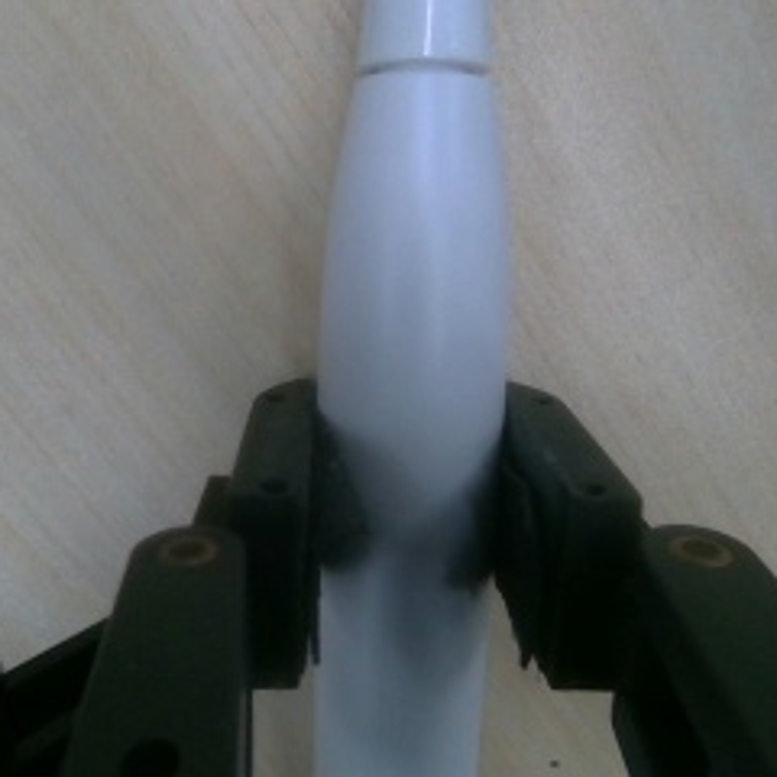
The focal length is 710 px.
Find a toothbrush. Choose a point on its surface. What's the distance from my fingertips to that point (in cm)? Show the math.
Where the fingertips would meet: at (391, 429), depth ≈ 11.2 cm
Toothbrush: at (416, 270), depth ≈ 7.7 cm
Forward = object depth - fingertip depth = 7.7 - 11.2 = -3.5 cm
Right of the fingertips ≈ 0.0 cm
Down from the fingertips ≈ -1.9 cm
Total distance = √(forward² + right² + down²) = √((-3.5)² + 0.0² + (-1.9)²) = 4.0 cm
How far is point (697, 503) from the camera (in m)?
0.12
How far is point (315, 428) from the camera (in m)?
0.09
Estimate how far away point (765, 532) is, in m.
0.12
